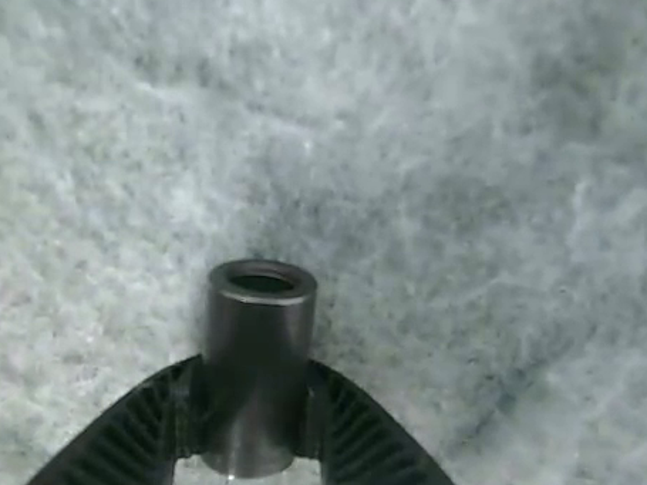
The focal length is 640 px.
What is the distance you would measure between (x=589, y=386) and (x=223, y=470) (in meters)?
0.071

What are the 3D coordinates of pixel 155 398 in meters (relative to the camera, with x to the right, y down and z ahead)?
(-0.028, 0.026, 0.104)

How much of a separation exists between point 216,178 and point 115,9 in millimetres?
31

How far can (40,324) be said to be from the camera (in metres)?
0.116

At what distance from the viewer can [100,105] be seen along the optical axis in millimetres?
106

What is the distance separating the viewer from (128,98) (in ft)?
0.348

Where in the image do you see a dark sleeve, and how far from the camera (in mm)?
[259,324], 100 mm

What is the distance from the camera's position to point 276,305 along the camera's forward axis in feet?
0.325

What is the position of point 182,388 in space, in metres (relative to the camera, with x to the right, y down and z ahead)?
(-0.023, 0.024, 0.105)

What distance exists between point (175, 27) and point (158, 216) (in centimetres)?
3.1

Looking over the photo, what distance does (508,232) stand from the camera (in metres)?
0.117

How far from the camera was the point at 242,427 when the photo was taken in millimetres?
106

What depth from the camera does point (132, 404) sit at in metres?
0.101

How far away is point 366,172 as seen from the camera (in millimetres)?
112

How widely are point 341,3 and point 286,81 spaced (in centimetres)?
1.5
